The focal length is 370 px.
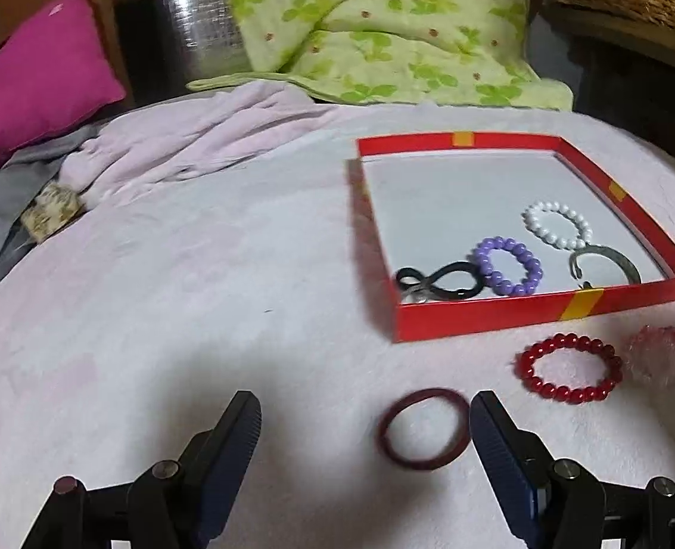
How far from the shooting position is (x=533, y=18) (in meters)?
0.746

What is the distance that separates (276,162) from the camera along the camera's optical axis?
0.464 metres

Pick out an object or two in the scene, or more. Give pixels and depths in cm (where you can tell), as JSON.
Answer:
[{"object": "red tray", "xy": [542, 310], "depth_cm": 20.0}, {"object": "white bead bracelet", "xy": [557, 224]}, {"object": "magenta pillow", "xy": [42, 78]}, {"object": "black hair tie", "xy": [438, 284]}, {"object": "dark bangle", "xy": [604, 266]}, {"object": "purple bead bracelet", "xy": [506, 266]}]

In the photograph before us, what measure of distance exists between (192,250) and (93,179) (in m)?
0.362

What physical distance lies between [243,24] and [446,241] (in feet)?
2.614

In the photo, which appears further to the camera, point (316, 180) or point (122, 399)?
point (316, 180)

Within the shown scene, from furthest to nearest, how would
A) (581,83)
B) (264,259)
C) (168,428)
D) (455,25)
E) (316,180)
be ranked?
(581,83)
(455,25)
(316,180)
(264,259)
(168,428)

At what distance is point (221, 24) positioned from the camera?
0.772 m

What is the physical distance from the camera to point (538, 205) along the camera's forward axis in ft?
0.977

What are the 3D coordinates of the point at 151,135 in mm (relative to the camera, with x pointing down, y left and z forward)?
(-228, 303, 508)

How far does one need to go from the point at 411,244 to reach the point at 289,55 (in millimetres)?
725

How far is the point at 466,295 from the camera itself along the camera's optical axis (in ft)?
0.746

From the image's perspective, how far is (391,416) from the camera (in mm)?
183

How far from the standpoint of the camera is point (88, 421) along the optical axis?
0.195m

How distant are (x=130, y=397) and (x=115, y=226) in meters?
0.275

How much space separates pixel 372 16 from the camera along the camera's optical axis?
68.4cm

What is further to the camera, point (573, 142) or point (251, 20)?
point (251, 20)

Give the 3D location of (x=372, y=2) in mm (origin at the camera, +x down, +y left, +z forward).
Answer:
(-645, -68, 686)
